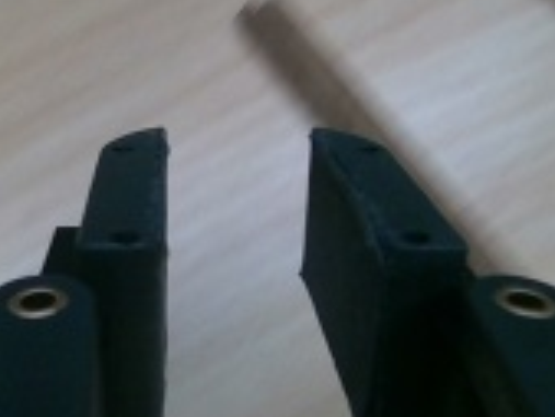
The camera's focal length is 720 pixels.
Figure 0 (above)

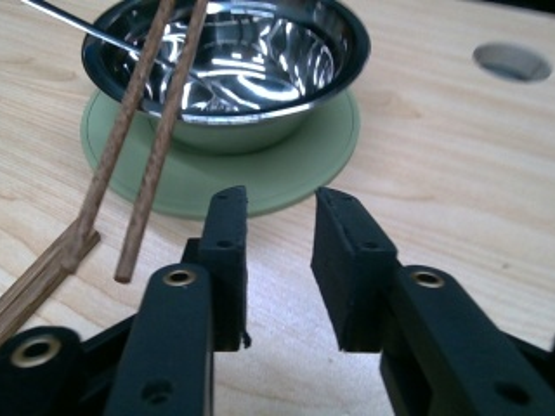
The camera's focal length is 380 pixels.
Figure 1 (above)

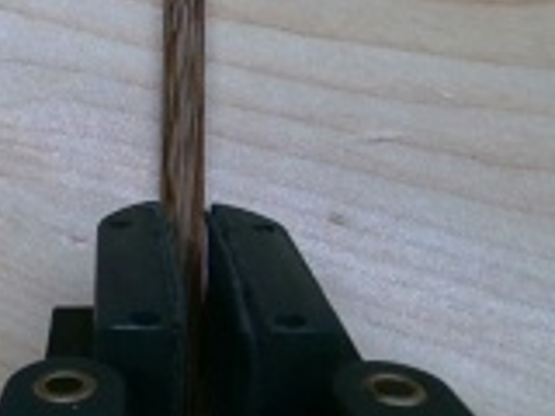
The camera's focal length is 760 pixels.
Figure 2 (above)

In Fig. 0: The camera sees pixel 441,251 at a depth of 0.078 m.
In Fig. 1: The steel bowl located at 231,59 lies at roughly 0.228 m from the camera.
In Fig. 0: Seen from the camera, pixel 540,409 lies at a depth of 0.062 m.
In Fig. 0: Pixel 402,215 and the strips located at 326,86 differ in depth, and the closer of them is pixel 402,215.
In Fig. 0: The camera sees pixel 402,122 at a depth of 0.194 m.
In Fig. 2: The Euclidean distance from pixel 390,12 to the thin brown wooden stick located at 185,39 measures 0.036 m.
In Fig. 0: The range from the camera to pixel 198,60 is 0.201 m.
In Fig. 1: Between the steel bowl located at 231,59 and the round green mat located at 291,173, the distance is 0.090 m.
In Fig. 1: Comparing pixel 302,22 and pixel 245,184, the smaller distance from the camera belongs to pixel 245,184.
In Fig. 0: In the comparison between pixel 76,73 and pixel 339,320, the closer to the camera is pixel 339,320.
